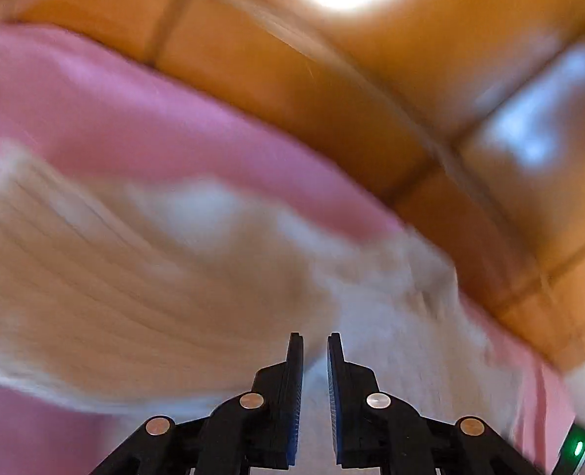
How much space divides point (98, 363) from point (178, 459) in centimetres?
7.8

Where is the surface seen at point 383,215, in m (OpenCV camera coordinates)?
(0.112, -0.029, 0.367)

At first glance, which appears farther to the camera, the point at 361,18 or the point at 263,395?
the point at 361,18

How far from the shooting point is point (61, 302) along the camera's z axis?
0.11 meters

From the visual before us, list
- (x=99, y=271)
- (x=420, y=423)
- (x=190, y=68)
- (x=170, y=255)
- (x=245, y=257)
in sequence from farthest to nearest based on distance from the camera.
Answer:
(x=190, y=68) → (x=245, y=257) → (x=170, y=255) → (x=99, y=271) → (x=420, y=423)

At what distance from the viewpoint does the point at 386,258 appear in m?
0.26

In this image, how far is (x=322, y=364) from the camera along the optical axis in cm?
17.1

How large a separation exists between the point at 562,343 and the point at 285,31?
0.97 m

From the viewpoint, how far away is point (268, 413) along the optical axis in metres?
0.07

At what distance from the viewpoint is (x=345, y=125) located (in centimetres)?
33.6

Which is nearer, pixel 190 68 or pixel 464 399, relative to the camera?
pixel 464 399

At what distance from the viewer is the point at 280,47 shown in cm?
28.5

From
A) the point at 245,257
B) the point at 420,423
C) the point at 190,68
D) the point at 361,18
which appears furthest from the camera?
the point at 190,68

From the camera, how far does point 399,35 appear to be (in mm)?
258

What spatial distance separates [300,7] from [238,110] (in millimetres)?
140

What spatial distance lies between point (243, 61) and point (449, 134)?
25.4 cm

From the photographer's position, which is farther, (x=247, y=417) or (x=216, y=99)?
(x=216, y=99)

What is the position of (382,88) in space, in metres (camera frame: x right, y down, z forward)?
(0.096, -0.169, 0.300)

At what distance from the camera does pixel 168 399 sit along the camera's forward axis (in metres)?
0.12

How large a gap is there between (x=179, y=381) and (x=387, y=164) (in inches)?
12.99

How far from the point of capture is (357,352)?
18.6 centimetres

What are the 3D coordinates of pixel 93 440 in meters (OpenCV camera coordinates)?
(-0.087, 0.081, 0.085)

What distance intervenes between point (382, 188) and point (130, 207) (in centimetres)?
30.4
